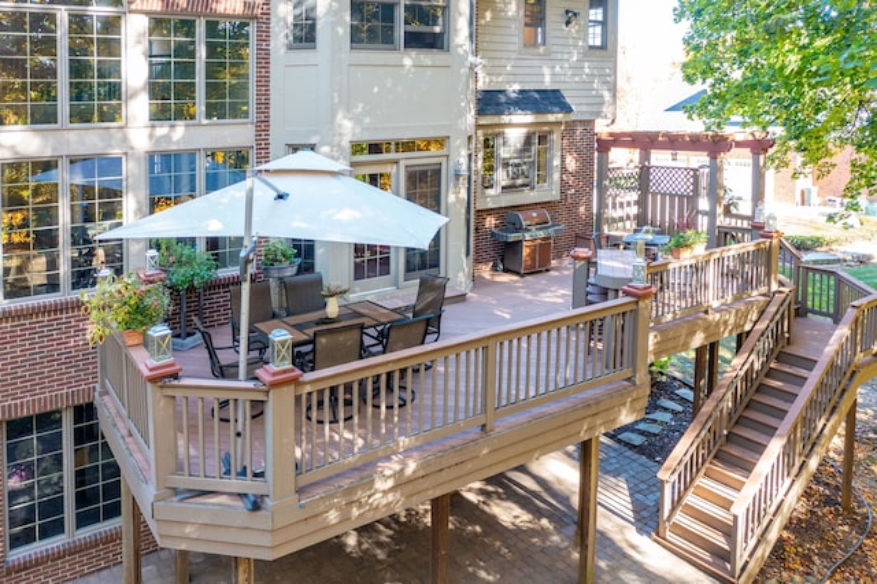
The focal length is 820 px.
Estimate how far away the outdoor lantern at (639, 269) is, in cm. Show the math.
Endpoints: (639, 257), (639, 284)
Physical size ≈ 30.6 cm
Apparent size = 284 − 257 = 27 px
Depth = focal length × physical size / apparent size = 820 × 30.6 / 27 = 929.3 cm
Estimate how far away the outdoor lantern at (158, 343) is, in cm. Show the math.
Endpoints: (158, 323), (158, 363)
Physical size ≈ 31.6 cm
Apparent size = 363 − 323 = 40 px
Depth = focal length × physical size / apparent size = 820 × 31.6 / 40 = 647.8 cm
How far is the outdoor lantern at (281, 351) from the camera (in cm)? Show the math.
Endpoints: (280, 328), (280, 368)
Physical size ≈ 31.2 cm
Apparent size = 368 − 328 = 40 px
Depth = focal length × physical size / apparent size = 820 × 31.2 / 40 = 639.6 cm
